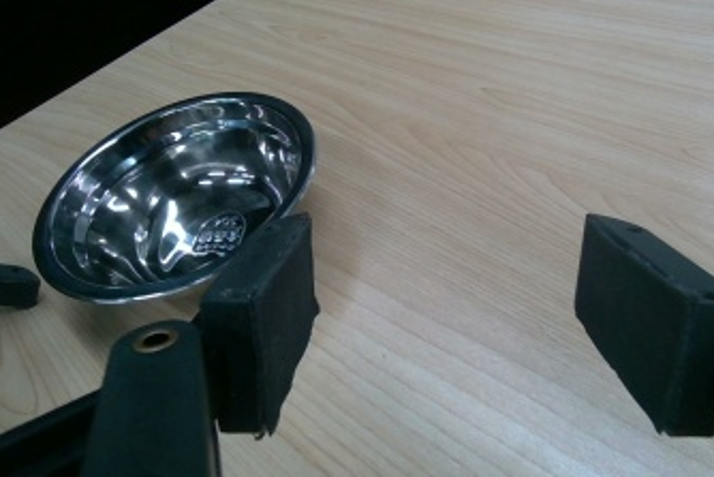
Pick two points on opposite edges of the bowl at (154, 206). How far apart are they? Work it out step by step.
Real span ≈ 13.2 cm
Edges: (48, 281), (299, 113)
Apparent span = √((299 − 48)² + (281 − 113)²) = 302 px
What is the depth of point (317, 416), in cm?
18.5
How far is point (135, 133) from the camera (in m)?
0.254
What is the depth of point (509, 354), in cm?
19.1
